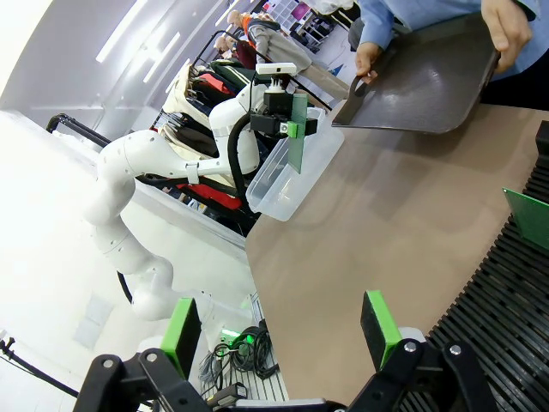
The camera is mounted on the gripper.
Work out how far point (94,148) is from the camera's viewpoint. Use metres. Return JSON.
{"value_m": 2.13}

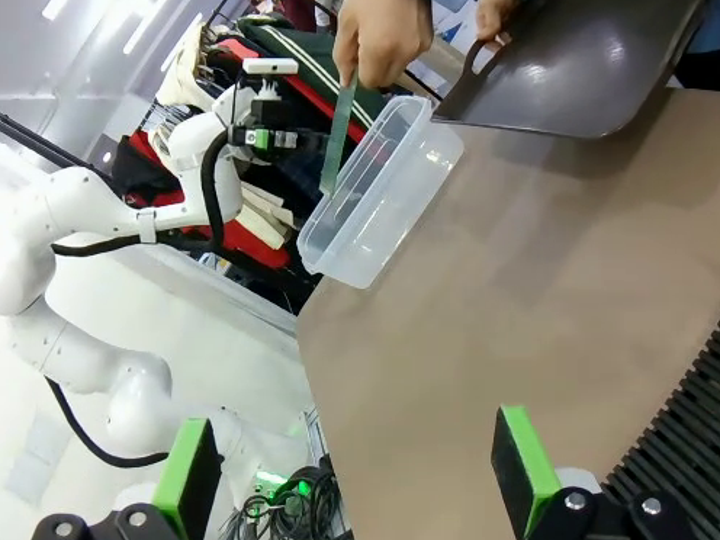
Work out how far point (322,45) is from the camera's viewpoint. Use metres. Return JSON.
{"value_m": 1.82}

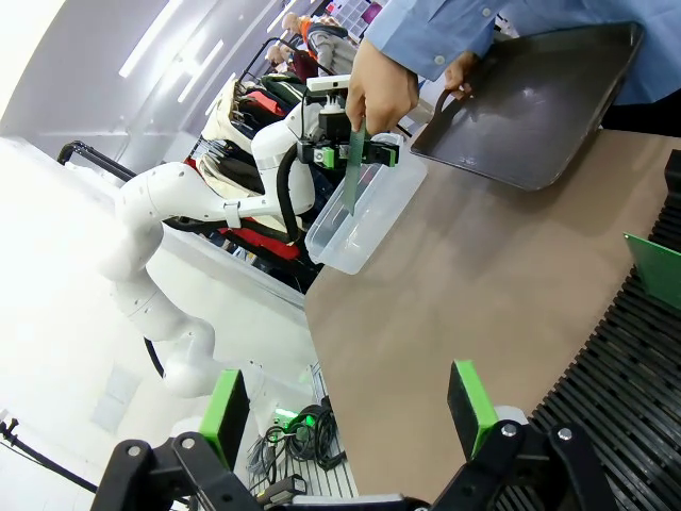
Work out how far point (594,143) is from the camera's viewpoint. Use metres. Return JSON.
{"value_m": 0.41}

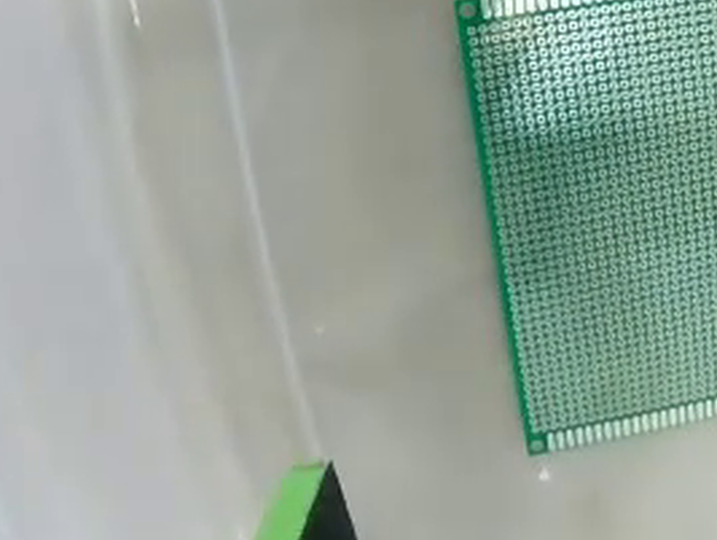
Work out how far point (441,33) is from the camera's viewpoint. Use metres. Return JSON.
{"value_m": 0.21}

